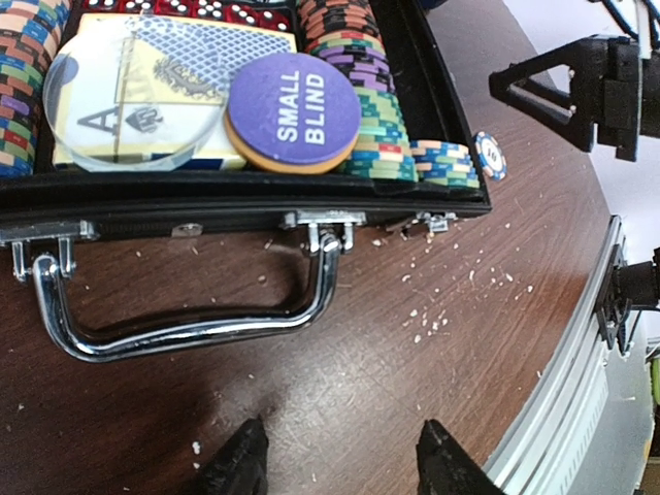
Would `dist(the blue-white poker chip located at (x=491, y=157)) < dist(the case handle located at (x=155, y=334))` evaluate to true, with dist measured from the camera?
Options: yes | no
no

If the case handle located at (x=155, y=334) and the purple disc located at (x=294, y=108) were packed in a box in reverse order from how the photo shows them, which side would the case handle located at (x=155, y=334) be on, left or right?
Options: right | left
right

If you cut the picture in two and binned the half with the case handle located at (x=155, y=334), which half, right or left, did you bin?
Options: right | left
left

In a horizontally mirrored copy of this shot, the blue-white poker chip located at (x=491, y=157) sits on which side of the purple disc located at (x=294, y=108), left or right?
Options: right | left
left

With one ping from a sonar on the camera, would it pick up the echo off the blue-white poker chip located at (x=491, y=157) before the one off the case handle located at (x=155, y=334)?
Options: yes | no
no

